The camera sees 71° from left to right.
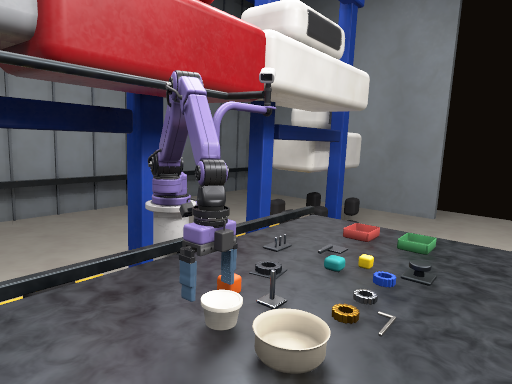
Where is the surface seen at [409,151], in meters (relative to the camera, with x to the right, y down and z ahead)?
(2.611, -0.689, 6.046)

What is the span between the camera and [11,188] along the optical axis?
4.589 meters

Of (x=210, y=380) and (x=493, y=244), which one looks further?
(x=493, y=244)

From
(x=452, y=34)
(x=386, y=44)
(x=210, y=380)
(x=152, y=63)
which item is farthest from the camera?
(x=386, y=44)

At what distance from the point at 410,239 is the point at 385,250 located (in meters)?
0.175

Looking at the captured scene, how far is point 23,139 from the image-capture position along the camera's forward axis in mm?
4647

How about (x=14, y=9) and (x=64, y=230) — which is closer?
(x=14, y=9)

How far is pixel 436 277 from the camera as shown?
962mm

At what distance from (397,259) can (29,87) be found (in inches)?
201.90

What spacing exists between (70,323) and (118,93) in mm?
5562

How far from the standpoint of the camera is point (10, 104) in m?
1.684

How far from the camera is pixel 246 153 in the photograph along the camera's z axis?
8249 millimetres

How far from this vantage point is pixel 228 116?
7.640 m

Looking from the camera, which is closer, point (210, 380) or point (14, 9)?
point (210, 380)

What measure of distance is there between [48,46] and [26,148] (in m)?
4.015

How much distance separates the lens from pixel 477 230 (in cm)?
524.7

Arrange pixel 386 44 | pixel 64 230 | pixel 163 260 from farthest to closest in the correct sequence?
pixel 386 44
pixel 64 230
pixel 163 260

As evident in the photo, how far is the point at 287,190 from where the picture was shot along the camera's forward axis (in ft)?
25.078

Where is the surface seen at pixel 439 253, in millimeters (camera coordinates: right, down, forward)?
(618, 207, 1196)

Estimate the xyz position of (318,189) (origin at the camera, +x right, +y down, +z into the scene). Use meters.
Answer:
(1.263, -0.051, 7.181)

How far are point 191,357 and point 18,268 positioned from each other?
3202 mm

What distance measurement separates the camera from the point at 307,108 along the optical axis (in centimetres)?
388.2

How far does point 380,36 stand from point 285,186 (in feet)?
10.991
